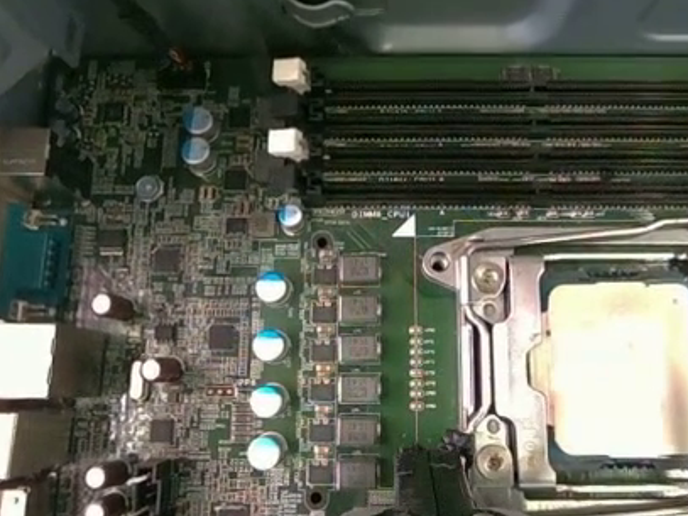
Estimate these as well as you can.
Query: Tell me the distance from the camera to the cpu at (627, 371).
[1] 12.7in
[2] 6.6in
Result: [2]
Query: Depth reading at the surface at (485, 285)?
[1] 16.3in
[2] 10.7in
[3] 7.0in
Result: [3]
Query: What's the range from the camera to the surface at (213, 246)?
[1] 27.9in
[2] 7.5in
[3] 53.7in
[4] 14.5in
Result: [2]
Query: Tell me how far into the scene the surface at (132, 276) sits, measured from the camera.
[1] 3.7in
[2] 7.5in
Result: [2]
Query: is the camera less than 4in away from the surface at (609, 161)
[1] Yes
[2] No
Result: [2]
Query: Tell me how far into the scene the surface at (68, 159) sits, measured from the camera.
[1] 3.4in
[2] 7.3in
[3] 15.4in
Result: [2]
